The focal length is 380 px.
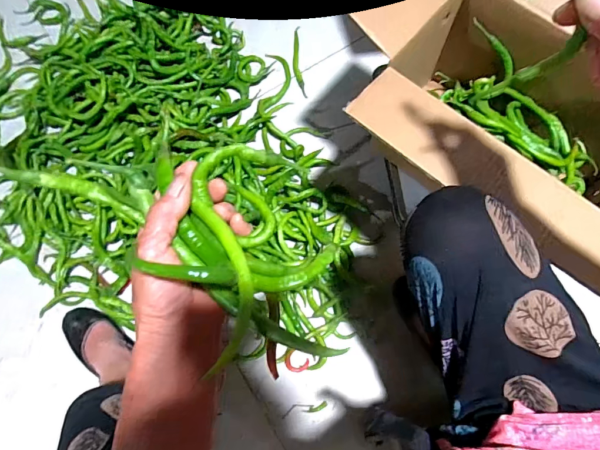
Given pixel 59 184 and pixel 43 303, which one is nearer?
pixel 59 184

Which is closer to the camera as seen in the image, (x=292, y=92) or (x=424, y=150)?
(x=424, y=150)

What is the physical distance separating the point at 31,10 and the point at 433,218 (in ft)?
3.730

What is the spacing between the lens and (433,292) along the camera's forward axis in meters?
0.338

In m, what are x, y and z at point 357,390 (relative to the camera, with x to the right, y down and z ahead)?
(0.104, 0.297, 0.677)

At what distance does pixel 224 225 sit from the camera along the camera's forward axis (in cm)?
29.9

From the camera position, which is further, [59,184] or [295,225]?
[295,225]

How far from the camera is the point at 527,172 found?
0.426 meters

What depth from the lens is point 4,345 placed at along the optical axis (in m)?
0.754

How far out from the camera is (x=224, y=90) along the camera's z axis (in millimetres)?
865

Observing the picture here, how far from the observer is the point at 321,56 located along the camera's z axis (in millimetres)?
896

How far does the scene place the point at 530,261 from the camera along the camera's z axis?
0.314 meters

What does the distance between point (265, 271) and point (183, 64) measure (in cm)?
66.8

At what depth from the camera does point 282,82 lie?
0.876 meters

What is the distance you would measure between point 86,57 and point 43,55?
0.180 meters

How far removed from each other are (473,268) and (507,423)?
6.36 inches

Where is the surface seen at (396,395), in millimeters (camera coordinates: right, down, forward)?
(186, 327, 718)

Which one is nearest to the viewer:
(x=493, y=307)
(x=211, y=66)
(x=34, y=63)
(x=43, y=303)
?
(x=493, y=307)

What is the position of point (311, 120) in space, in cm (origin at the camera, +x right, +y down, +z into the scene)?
(2.7, -23.4, 85.2)

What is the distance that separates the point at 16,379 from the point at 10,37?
0.811 metres

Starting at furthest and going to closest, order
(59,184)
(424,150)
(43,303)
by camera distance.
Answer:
(43,303) > (424,150) > (59,184)

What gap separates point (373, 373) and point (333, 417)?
0.104m

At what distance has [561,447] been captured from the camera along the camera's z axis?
32.3 cm
